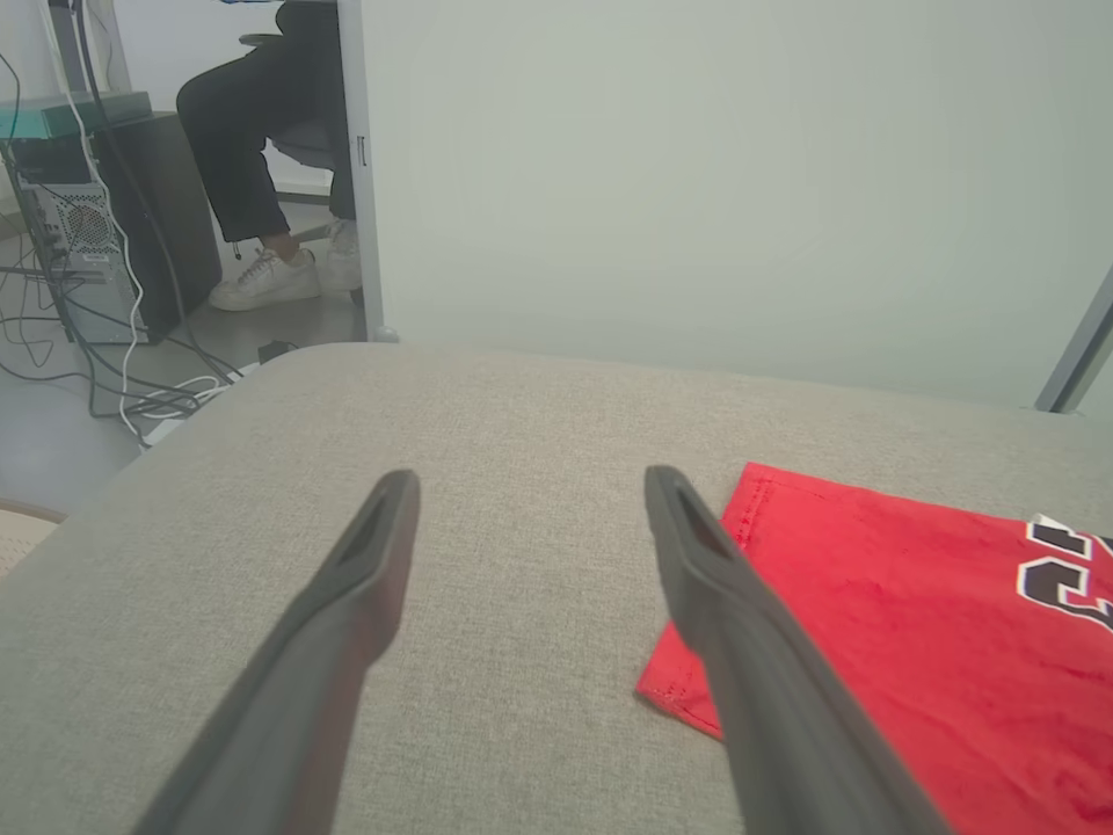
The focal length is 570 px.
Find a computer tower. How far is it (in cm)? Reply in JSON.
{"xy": [62, 198], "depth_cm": 113.3}
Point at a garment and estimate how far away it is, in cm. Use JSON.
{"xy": [268, 91], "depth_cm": 135.5}
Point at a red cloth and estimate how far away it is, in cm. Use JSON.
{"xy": [1056, 738], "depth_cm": 20.9}
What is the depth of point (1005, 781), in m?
0.201
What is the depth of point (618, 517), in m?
0.321
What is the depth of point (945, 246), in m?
0.702
